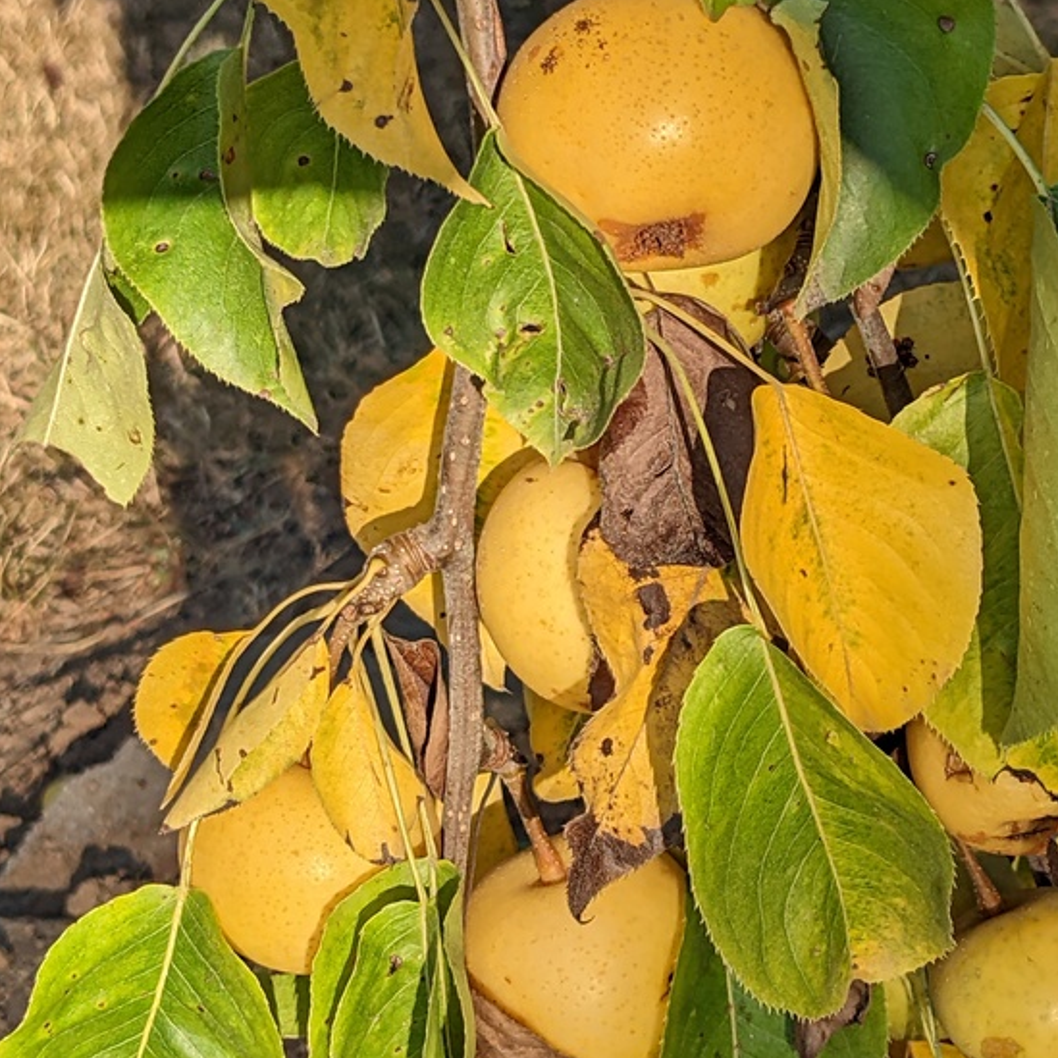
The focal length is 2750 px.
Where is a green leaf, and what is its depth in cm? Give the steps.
Position in the image: (1057, 500)
Edge pixels: (1049, 729), (1053, 218)
Size in pixels = sqrt((1053 - 1049)**2 + (729 - 218)**2) = 511 px
Physical size ~ 10.8 cm
Distance from the camera = focal length * physical size / size in pixels = 2750 * 10.8 / 511 = 58.1 cm
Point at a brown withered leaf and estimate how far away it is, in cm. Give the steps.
Position in the image: (634, 712)
Edge pixels: (581, 912), (660, 567)
Size in pixels = sqrt((660 - 581)**2 + (912 - 567)**2) = 354 px
Physical size ~ 8.3 cm
Distance from the camera = focal length * physical size / size in pixels = 2750 * 8.3 / 354 = 64.5 cm
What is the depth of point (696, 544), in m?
0.639
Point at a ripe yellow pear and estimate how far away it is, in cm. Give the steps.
Position in the image: (663, 120)
Edge pixels: (519, 51), (804, 195)
Size in pixels = sqrt((804 - 519)**2 + (195 - 51)**2) = 319 px
Physical size ~ 6.9 cm
Distance from the camera = focal length * physical size / size in pixels = 2750 * 6.9 / 319 = 59.5 cm
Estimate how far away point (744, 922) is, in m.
0.618
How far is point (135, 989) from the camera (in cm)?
67.8
